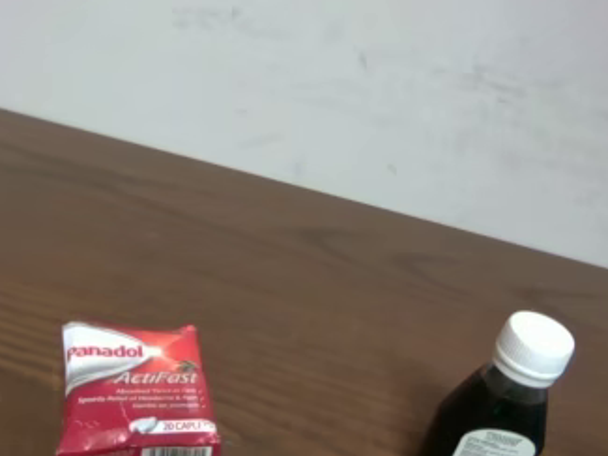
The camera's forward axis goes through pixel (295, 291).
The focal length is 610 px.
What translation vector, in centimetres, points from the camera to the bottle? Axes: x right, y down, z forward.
[8.6, 6.8, 27.6]
